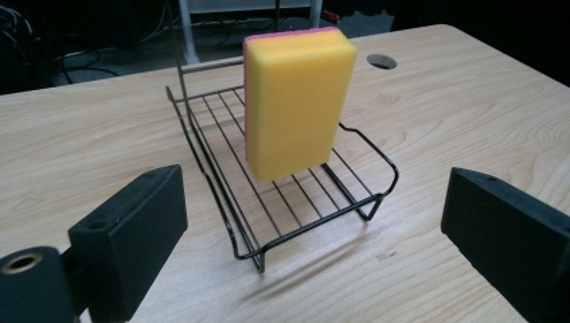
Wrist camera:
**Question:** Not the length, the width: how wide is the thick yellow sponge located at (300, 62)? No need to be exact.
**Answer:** About 69 mm

